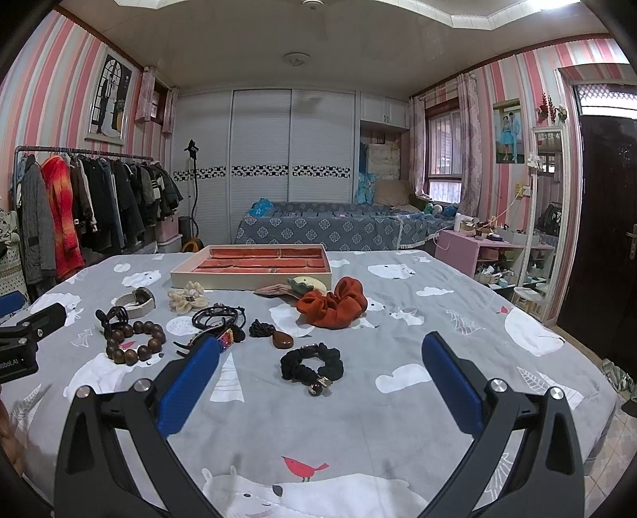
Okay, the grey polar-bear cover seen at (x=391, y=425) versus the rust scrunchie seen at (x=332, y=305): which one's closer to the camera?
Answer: grey polar-bear cover
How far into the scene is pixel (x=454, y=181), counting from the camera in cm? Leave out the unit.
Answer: 290.8
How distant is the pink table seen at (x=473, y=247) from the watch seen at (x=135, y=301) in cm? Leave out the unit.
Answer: 194.0
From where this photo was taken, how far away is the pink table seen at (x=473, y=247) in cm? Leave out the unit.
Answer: 157.7
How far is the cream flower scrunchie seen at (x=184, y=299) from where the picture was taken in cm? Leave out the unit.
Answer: 36.7
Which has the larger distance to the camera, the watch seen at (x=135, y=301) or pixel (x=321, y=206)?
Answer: pixel (x=321, y=206)
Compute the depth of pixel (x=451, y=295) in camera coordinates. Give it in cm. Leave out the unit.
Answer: 42.2
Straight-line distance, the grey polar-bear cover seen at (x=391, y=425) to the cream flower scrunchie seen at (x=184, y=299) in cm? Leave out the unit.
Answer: 35.8
